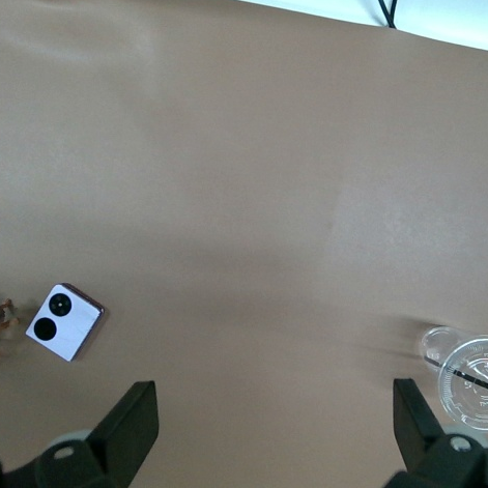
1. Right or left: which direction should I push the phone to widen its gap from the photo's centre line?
left
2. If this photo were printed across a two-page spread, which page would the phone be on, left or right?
left
